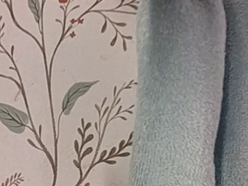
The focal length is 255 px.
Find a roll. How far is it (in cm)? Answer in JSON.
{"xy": [181, 102], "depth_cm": 10.6}
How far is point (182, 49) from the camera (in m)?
0.11
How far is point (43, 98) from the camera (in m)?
0.15
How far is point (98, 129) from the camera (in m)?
0.15
